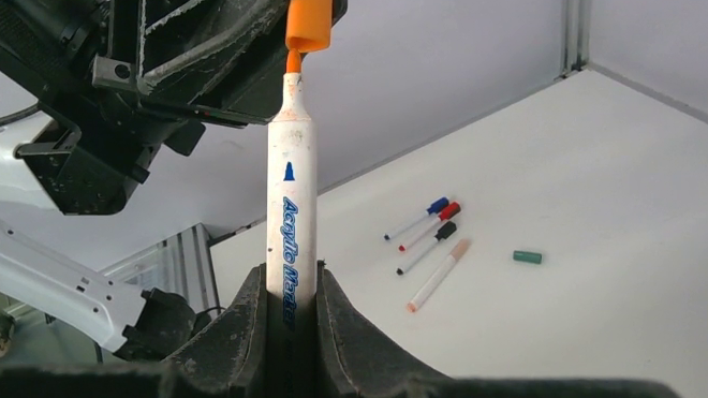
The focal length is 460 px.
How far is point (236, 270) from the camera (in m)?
0.720
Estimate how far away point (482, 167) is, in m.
0.690
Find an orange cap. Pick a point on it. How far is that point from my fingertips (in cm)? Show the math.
Where the fingertips would meet: pixel (293, 277), depth ≈ 14.9 cm
Orange cap: pixel (309, 25), depth ≈ 12.2 cm
Ahead = object depth − fingertip depth = 12.2 − 14.9 = -2.7 cm
Right of the fingertips ≈ 0.4 cm
Down from the fingertips ≈ -7.0 cm
Distance = √(ahead² + right² + down²) = √((-2.7)² + 0.4² + (-7.0)²) = 7.5 cm
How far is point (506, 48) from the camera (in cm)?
77.7
